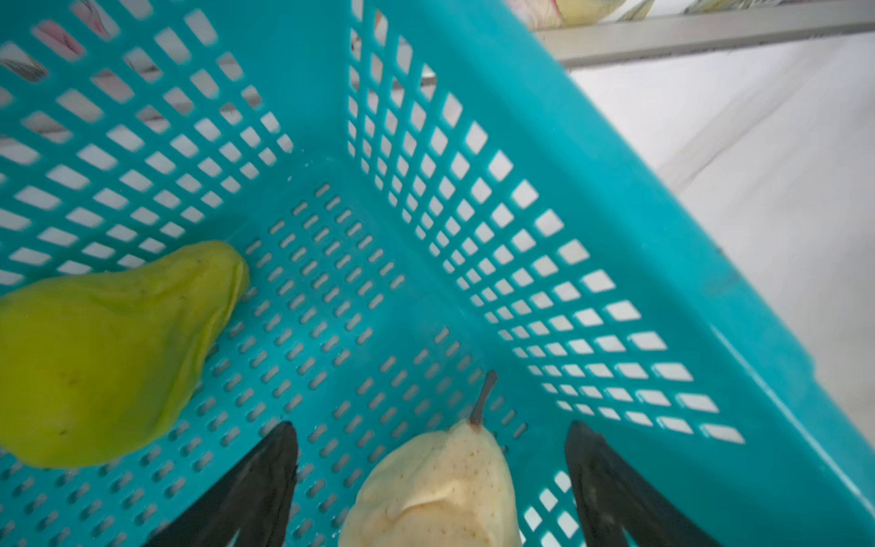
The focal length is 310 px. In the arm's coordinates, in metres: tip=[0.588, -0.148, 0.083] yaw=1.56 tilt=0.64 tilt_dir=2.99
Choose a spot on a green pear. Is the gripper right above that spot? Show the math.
Green pear: at (107, 340)
Spot straight below the gripper: (420, 392)
Offset right in the picture ≈ -0.103 m
Offset up in the picture ≈ 0.029 m
Picture right, in the arm's axes = (cos(yaw), sin(yaw)) = (cos(1.56), sin(1.56)) = (0.011, 1.000)
Picture up, in the arm's axes = (-sin(yaw), cos(yaw)) = (-1.000, 0.011)
Move = offset right · picture right + offset up · picture up = -0.103 · (0.011, 1.000) + 0.029 · (-1.000, 0.011) = (-0.030, -0.103) m
New position = tip + move = (0.588, -0.148) + (-0.030, -0.103) = (0.558, -0.251) m
Distance to move = √((-0.030)² + (-0.103)²) = 0.107 m
Lined up (within 0.02 m)? 0.107 ≥ 0.02, so no
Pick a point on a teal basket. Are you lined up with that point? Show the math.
Teal basket: at (451, 224)
Spot straight below the gripper: (420, 392)
Offset right in the picture ≈ 0.010 m
Offset up in the picture ≈ 0.071 m
Picture right, in the arm's axes = (cos(yaw), sin(yaw)) = (cos(1.56), sin(1.56)) = (0.011, 1.000)
Picture up, in the arm's axes = (-sin(yaw), cos(yaw)) = (-1.000, 0.011)
Move = offset right · picture right + offset up · picture up = 0.010 · (0.011, 1.000) + 0.071 · (-1.000, 0.011) = (-0.071, 0.011) m
New position = tip + move = (0.588, -0.148) + (-0.071, 0.011) = (0.517, -0.137) m
Distance to move = √((-0.071)² + 0.011²) = 0.072 m
Lined up (within 0.02 m)? 0.072 ≥ 0.02, so no
